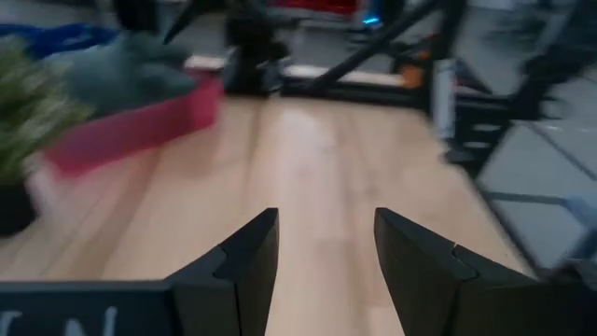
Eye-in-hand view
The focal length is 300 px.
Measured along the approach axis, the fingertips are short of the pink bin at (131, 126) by 30.5 cm.
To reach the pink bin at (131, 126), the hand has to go left.
